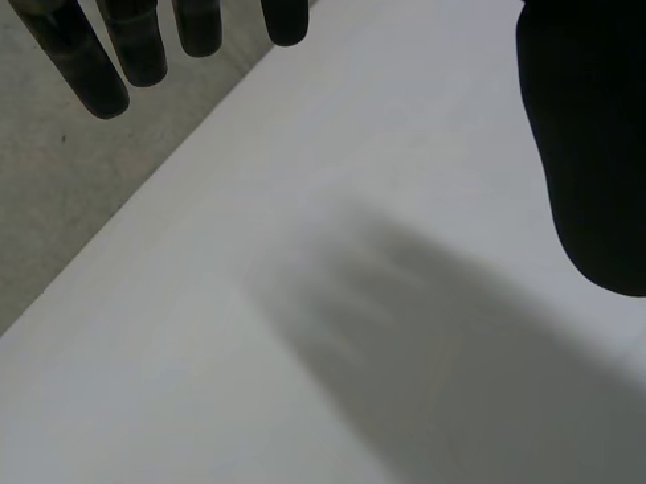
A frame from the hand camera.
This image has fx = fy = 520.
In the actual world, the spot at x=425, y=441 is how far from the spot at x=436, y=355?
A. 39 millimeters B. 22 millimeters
A
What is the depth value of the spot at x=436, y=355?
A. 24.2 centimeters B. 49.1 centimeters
A
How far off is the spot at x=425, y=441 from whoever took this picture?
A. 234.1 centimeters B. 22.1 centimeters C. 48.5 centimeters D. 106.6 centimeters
B
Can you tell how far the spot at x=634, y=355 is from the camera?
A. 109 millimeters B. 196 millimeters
B
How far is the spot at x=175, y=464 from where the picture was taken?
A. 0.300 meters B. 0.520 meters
A
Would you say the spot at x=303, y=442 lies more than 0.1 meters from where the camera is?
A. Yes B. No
A
